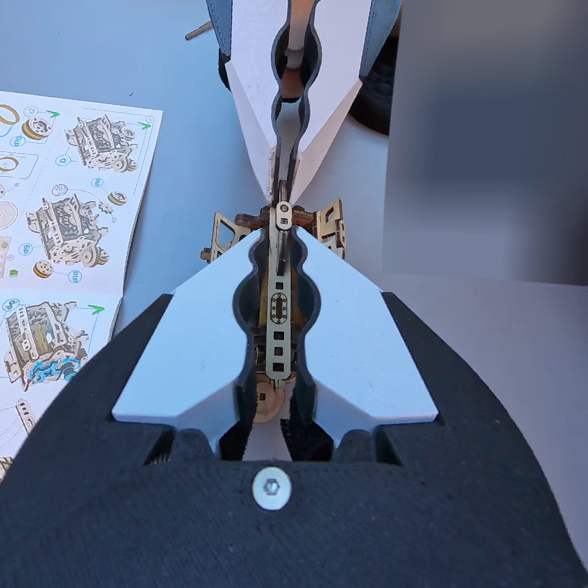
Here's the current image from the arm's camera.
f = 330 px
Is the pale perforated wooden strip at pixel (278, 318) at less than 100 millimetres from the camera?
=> No
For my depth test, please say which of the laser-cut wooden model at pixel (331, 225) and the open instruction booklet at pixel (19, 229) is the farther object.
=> open instruction booklet
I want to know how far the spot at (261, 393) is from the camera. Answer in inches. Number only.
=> 6.7
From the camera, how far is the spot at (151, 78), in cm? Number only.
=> 24.8
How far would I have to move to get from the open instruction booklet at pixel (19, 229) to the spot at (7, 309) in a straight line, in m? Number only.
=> 0.052
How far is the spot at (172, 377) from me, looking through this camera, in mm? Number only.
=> 73
